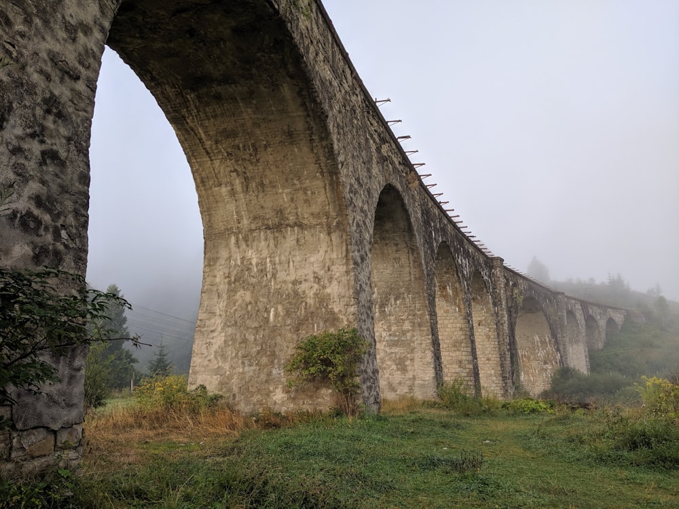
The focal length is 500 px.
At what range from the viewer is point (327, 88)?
6863 mm

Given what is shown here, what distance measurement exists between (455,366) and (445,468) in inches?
416

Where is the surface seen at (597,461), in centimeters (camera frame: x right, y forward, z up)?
(231, 448, -186)

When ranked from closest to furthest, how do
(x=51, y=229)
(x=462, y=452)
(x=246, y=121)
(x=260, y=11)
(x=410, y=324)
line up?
1. (x=51, y=229)
2. (x=462, y=452)
3. (x=260, y=11)
4. (x=246, y=121)
5. (x=410, y=324)

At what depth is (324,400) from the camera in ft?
21.1

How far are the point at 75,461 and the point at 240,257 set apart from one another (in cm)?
499

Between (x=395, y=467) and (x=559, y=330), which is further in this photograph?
(x=559, y=330)

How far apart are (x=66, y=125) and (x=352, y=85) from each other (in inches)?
237

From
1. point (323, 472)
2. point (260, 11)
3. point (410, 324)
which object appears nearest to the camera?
point (323, 472)

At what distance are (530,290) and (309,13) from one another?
1939cm

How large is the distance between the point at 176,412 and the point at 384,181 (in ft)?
17.5

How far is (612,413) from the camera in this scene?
7.57 meters

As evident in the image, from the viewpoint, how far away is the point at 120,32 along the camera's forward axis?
548cm

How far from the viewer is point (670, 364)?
36188 millimetres

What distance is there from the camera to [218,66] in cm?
606

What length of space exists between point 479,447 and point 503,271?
15014 mm

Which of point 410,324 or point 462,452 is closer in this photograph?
point 462,452

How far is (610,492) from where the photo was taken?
3.50 meters

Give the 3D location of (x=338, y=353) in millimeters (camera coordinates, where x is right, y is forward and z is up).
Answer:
(-13, 6441, -1281)

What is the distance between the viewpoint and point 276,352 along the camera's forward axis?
269 inches

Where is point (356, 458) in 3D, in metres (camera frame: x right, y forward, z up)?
(0.14, 4.02, -1.64)

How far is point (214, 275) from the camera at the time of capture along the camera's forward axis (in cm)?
743

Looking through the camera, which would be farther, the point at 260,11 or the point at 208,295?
the point at 208,295
